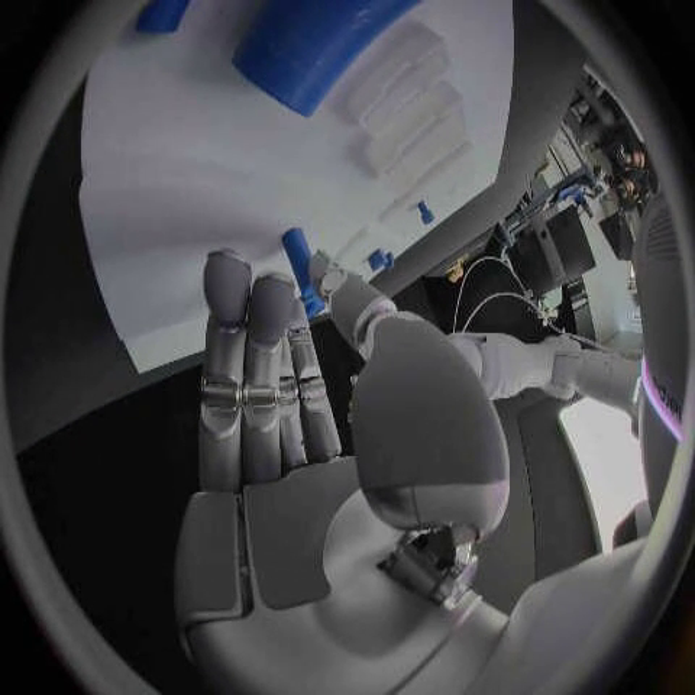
(1) Need depth of the spot at pixel (484, 223) from the camera.
(A) 40.9 cm (B) 83.5 cm (C) 20.1 cm (D) 9.9 cm
Solution: A
(2) How far is the spot at pixel (342, 261) from me, looking through this camera?
(A) 76.3 cm (B) 23.3 cm (C) 12.8 cm (D) 42.1 cm
Solution: B
(3) Along the viewing direction, how far away is the spot at pixel (178, 297)?
(A) 20.3 cm (B) 11.7 cm
Solution: B
(4) Length of the straight line joining the spot at pixel (338, 232) and the spot at pixel (342, 261)?
(A) 6.1 cm (B) 10.4 cm (C) 3.5 cm
Solution: A
(5) Tell me the distance between the spot at pixel (265, 239) and the spot at pixel (326, 197).
(A) 17.6 cm (B) 9.4 cm (C) 5.1 cm
Solution: C
(6) The spot at pixel (326, 197) and the spot at pixel (338, 232): which of them is farther from the lens?
(A) the spot at pixel (338, 232) (B) the spot at pixel (326, 197)
Solution: A
(7) Nearer to camera: the spot at pixel (265, 239), or the spot at pixel (482, 206)?
(A) the spot at pixel (482, 206) (B) the spot at pixel (265, 239)
Solution: B
